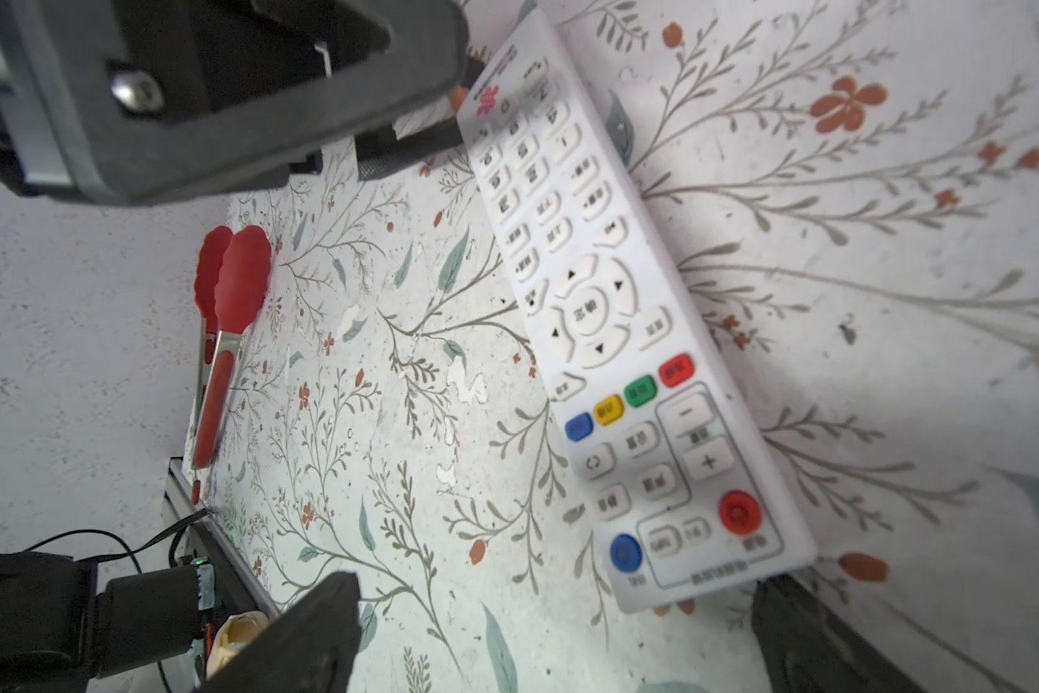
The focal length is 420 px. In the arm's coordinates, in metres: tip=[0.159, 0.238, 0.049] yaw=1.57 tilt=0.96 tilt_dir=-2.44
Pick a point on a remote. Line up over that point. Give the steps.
Remote: at (695, 514)
Where the gripper would land: (599, 579)
Error right in the image ≈ 0.025 m
Error up in the image ≈ 0.016 m
Image right, in the arm's axes = (cos(yaw), sin(yaw)) = (cos(1.57), sin(1.57)) = (0.001, 1.000)
Image up, in the arm's axes = (-sin(yaw), cos(yaw)) = (-1.000, 0.001)
Move = error right * image right + error up * image up = 0.025 * (0.001, 1.000) + 0.016 * (-1.000, 0.001) = (-0.016, 0.025) m
New position = tip + move = (0.159, 0.238) + (-0.016, 0.025) = (0.143, 0.263) m
Distance to move = sqrt((-0.016)^2 + 0.025^2) = 0.030 m
Lined up before moving (within 0.02 m)? 0.030 >= 0.02, so no
